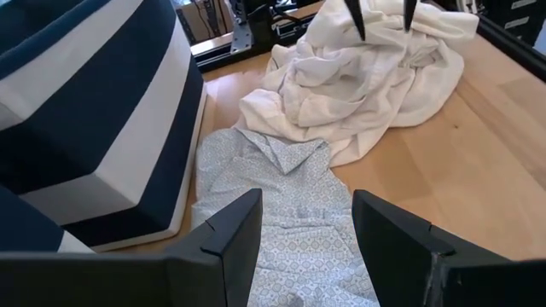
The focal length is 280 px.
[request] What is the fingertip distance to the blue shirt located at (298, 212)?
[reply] The gap is 21.9 centimeters.
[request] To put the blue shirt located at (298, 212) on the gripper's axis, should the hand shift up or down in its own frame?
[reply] It's down.
